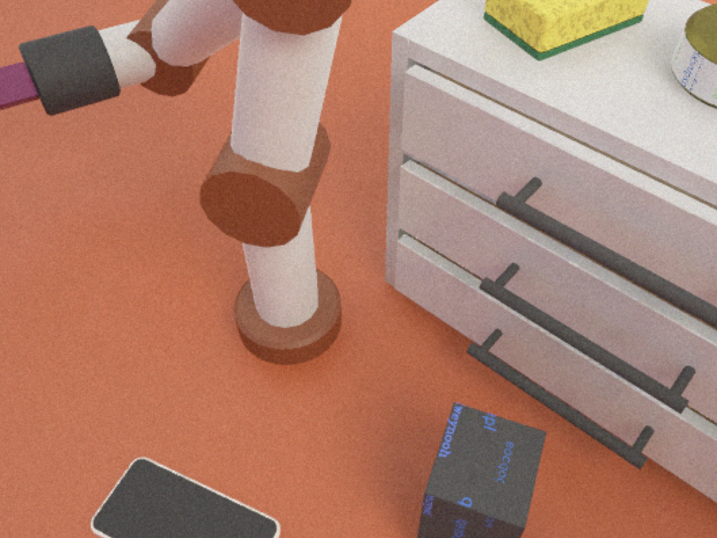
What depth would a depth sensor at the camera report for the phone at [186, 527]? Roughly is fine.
~22 inches
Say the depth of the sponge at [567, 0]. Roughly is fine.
~18 inches
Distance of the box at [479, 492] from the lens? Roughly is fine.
~18 inches
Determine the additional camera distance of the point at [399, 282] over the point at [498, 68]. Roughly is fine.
~8 inches
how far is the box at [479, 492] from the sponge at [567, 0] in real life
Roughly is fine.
~13 inches
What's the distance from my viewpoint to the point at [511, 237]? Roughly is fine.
~21 inches
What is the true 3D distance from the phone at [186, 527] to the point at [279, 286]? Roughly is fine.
~8 inches
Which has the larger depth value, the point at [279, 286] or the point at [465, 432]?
The point at [279, 286]
